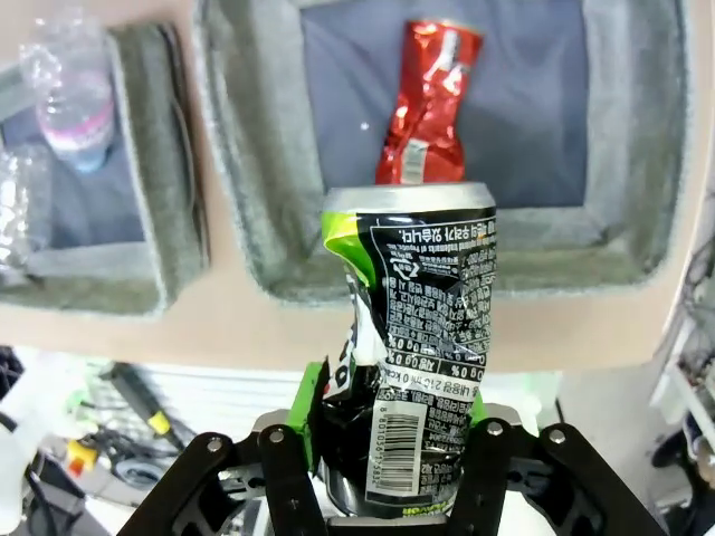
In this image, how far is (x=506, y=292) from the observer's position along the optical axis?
249 mm

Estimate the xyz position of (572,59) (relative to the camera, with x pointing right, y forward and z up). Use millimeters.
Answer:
(154, 232, 157)

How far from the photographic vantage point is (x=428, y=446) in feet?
0.353

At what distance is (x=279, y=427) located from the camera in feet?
0.355

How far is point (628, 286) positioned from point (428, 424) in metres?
0.211

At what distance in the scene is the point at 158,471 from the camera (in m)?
0.742

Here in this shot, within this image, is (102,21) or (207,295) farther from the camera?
(207,295)

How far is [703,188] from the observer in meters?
0.264

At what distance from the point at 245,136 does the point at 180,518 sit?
0.211m

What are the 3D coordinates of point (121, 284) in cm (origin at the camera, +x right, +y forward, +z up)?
(-22.5, 35.2, -0.4)

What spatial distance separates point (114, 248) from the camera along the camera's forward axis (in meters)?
0.351

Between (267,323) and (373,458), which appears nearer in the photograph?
(373,458)

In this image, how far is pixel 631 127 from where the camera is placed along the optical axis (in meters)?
0.238

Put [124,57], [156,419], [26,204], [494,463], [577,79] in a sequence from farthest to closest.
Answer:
1. [156,419]
2. [26,204]
3. [577,79]
4. [124,57]
5. [494,463]

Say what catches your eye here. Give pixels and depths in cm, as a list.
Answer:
- dark can (430, 324): 10.2 cm
- crushed red can (430, 101): 21.9 cm

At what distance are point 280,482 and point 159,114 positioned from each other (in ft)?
0.825

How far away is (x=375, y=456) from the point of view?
0.361 ft

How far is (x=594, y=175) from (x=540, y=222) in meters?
0.059
